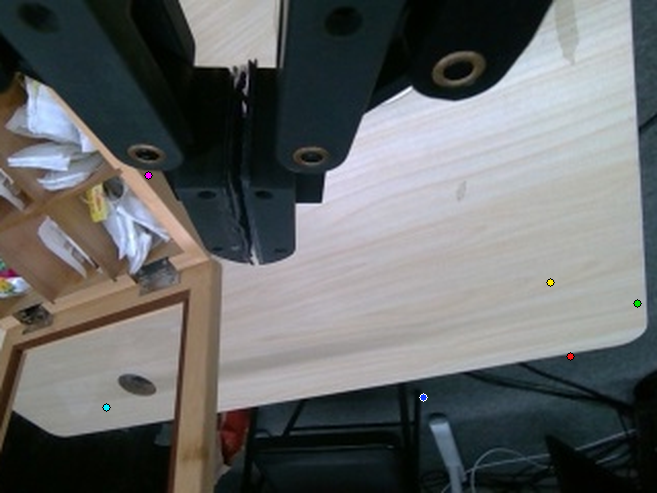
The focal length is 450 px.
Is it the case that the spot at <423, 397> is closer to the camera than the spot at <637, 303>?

nope

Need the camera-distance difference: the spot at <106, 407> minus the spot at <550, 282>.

approximately -4in

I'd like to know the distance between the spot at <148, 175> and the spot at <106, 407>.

approximately 7in

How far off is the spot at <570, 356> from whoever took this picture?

approximately 59in

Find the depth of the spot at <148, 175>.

approximately 10in

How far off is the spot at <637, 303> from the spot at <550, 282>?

approximately 3in

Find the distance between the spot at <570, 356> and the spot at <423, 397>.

approximately 20in

